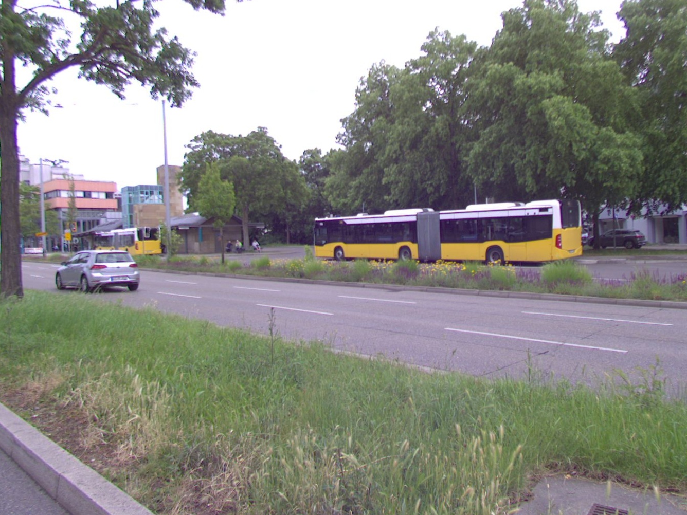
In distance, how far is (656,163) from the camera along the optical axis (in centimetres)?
2629

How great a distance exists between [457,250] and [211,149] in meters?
34.2

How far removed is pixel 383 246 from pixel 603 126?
44.9 ft

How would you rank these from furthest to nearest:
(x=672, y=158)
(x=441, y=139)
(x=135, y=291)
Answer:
(x=441, y=139) → (x=672, y=158) → (x=135, y=291)

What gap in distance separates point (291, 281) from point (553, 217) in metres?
12.1

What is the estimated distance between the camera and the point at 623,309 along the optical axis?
1145 cm

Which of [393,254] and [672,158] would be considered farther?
[393,254]

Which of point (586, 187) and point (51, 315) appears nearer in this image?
point (51, 315)

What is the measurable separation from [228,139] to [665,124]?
40.1 m

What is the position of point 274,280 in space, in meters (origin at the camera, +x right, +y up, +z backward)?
(-3.08, -1.00, -23.22)

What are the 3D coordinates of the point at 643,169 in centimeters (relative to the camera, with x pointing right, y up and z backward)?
(1449, 413, -2399)

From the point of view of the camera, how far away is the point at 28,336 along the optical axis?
7101mm

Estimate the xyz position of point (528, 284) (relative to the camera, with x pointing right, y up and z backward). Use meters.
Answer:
(5.89, -0.83, -16.01)

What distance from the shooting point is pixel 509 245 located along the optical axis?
24506mm

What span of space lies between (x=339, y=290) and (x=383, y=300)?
13.8 ft

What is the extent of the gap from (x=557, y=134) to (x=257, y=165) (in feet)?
102

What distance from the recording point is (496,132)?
2745 centimetres

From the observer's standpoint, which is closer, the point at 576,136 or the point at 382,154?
the point at 576,136

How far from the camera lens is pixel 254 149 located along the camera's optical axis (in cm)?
5088

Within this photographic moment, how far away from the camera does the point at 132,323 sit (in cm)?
863

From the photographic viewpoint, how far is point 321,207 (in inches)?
2954

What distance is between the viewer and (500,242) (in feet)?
81.7

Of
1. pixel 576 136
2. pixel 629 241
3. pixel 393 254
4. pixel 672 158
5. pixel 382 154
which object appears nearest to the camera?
pixel 576 136
